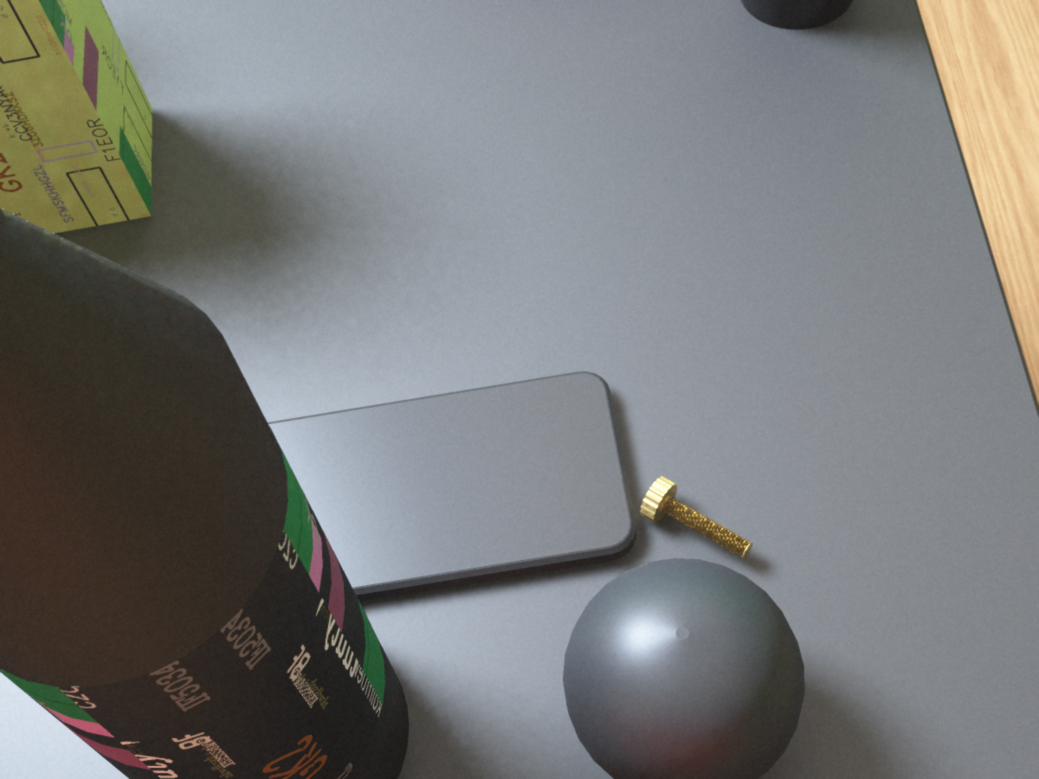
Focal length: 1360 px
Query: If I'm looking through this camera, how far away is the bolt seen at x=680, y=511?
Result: 43.3 centimetres
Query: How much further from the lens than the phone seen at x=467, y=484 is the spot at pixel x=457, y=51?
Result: 11.9 centimetres
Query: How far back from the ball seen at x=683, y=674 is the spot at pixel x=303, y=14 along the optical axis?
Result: 24.1 centimetres
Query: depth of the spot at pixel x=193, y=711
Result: 29.1 centimetres
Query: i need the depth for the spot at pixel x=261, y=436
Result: 27.3 centimetres
